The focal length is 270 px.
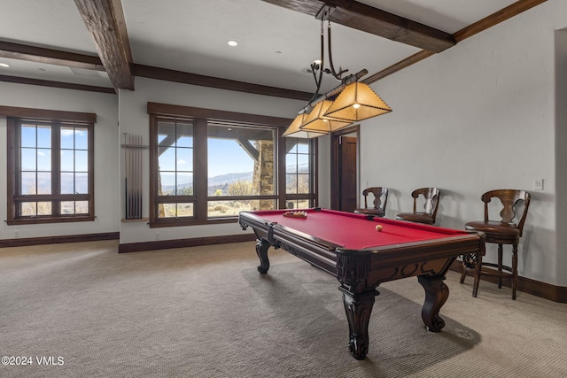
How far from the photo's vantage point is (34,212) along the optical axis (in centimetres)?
499

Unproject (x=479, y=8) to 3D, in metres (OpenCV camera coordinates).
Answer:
(2.12, -1.95, 2.93)

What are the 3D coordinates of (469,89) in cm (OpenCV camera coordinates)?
(228, -121, 331)

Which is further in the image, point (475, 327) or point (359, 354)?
point (475, 327)

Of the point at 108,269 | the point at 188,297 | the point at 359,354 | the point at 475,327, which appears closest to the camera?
the point at 359,354

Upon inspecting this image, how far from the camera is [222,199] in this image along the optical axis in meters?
5.19

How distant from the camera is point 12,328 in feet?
6.72

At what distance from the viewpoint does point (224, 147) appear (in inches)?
212

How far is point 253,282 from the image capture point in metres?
3.00

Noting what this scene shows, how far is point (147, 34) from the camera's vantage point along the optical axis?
3.44 m

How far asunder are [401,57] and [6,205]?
278 inches

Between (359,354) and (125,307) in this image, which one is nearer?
(359,354)

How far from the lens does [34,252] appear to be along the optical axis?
14.2 ft

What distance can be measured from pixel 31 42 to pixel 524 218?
6.16 metres

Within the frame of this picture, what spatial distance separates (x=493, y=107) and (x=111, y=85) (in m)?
6.12

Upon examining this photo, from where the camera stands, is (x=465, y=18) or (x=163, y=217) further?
(x=163, y=217)

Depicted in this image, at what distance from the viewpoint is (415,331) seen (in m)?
2.00

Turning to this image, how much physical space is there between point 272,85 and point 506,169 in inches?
156

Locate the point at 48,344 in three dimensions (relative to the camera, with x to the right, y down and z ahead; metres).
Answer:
(-1.60, 1.06, 1.84)

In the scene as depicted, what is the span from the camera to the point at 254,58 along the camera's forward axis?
13.6 ft

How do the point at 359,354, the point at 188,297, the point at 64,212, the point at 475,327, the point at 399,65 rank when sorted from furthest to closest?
1. the point at 64,212
2. the point at 399,65
3. the point at 188,297
4. the point at 475,327
5. the point at 359,354

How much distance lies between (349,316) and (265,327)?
0.70 metres

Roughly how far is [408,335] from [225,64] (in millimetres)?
4266
